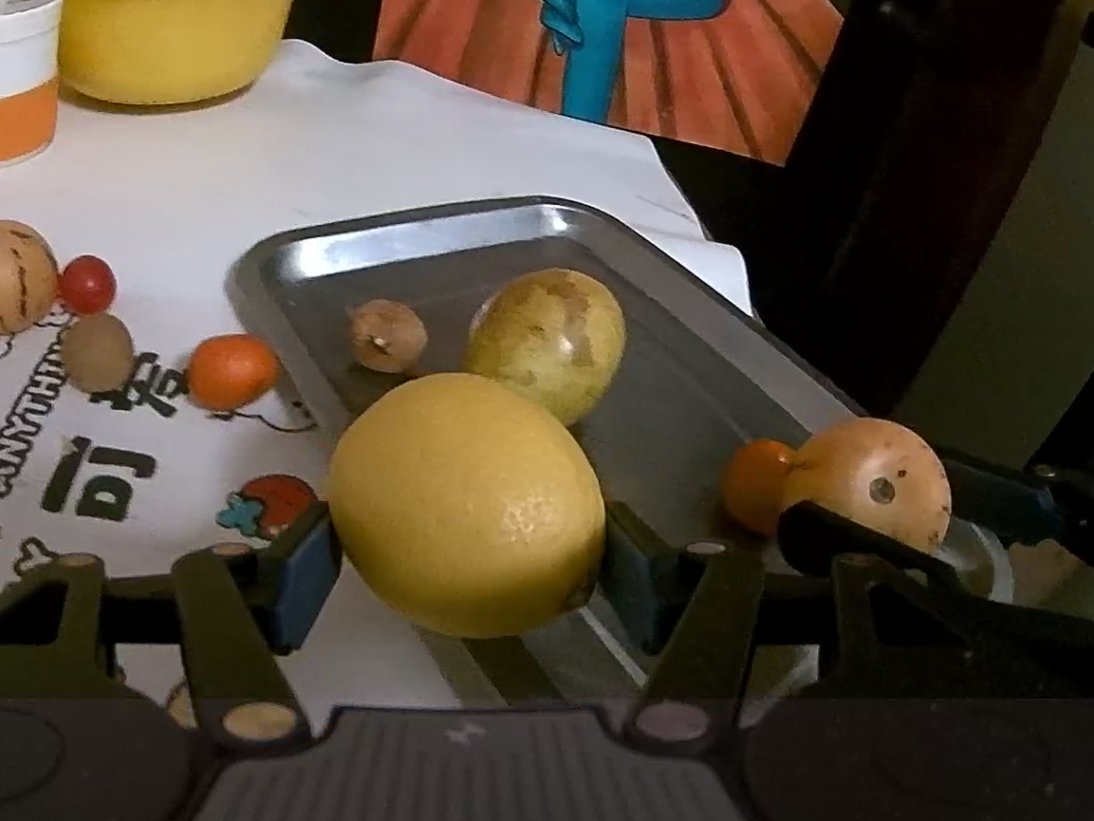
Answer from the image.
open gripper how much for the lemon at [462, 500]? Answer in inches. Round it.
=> 2
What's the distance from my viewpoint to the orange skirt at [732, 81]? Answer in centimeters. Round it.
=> 84
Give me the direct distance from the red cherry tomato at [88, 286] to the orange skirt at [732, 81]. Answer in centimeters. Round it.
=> 84
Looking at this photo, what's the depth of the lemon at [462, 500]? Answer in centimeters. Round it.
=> 13
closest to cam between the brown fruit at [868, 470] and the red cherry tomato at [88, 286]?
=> brown fruit
